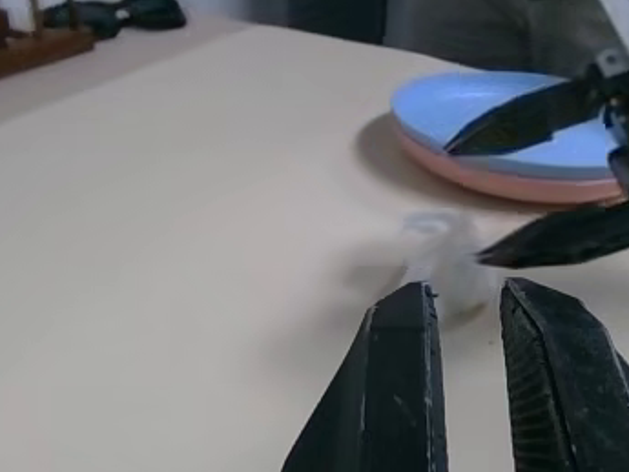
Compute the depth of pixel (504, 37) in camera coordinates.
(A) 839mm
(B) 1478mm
(A) 839mm
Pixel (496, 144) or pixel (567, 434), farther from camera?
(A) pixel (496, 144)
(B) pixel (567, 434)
(A) pixel (496, 144)
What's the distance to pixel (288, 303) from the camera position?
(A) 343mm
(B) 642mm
(A) 343mm
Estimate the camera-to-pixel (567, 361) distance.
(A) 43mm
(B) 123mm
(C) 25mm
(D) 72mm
(D) 72mm
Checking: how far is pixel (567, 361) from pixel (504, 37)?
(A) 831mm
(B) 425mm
(A) 831mm
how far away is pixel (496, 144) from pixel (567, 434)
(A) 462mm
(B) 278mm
(B) 278mm
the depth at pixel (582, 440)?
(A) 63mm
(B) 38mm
(A) 63mm
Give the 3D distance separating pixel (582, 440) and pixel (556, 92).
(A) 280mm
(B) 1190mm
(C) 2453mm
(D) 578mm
(A) 280mm
